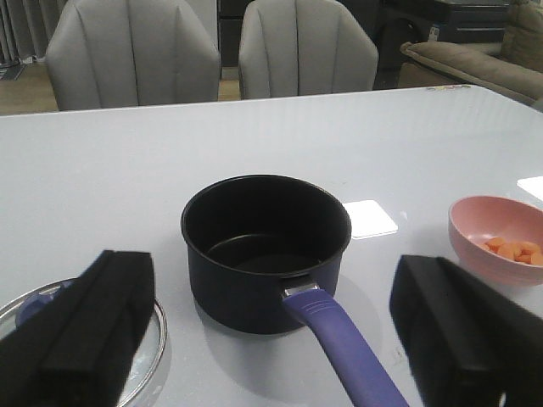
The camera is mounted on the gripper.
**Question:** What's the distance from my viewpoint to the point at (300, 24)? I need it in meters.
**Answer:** 1.395 m

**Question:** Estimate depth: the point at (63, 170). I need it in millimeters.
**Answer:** 646 mm

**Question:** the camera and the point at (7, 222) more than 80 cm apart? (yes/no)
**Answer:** No

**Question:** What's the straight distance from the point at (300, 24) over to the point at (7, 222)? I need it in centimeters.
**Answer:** 112.9 cm

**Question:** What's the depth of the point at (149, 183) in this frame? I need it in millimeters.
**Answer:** 626 mm

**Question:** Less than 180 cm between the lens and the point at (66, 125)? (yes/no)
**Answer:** Yes

